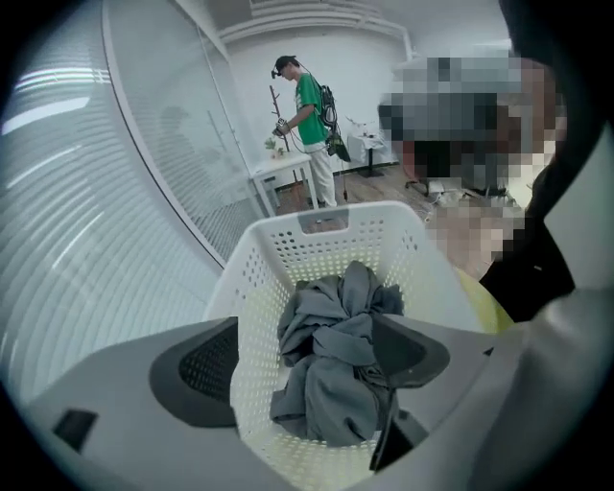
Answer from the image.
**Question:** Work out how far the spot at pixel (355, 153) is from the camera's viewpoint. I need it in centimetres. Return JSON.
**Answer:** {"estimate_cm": 216.2}

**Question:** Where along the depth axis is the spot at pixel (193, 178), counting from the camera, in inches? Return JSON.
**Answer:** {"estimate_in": 18.4}

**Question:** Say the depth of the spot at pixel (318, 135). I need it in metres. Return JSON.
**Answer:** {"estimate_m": 1.250}

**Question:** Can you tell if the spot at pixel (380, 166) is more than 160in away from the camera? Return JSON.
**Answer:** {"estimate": false}

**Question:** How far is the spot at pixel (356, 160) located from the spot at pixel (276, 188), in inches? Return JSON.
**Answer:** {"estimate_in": 61.5}

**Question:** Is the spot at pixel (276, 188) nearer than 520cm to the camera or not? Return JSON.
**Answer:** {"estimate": true}

